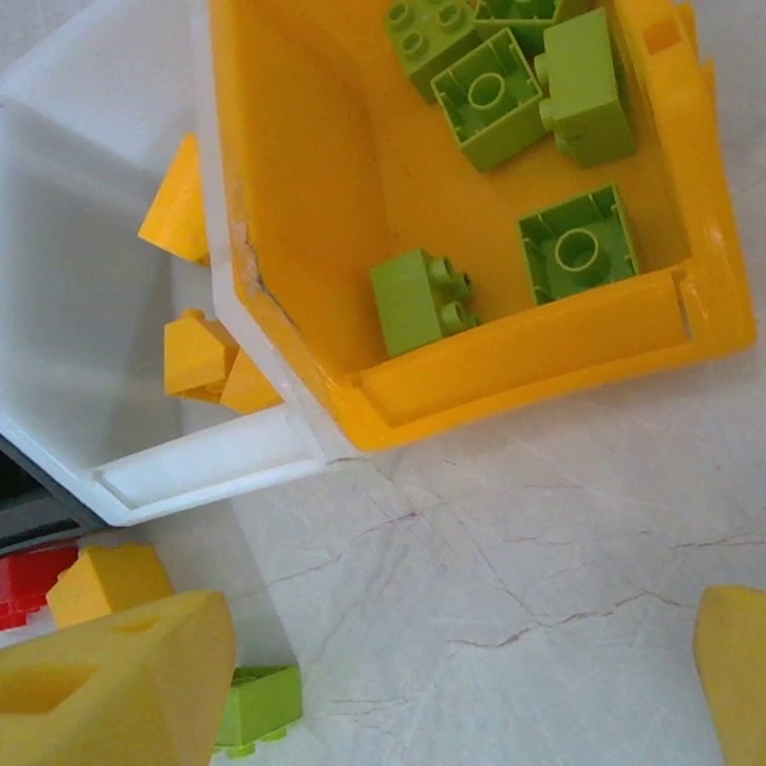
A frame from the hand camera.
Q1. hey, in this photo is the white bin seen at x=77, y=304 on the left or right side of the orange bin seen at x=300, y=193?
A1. Left.

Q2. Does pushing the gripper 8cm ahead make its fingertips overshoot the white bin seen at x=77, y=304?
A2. No.

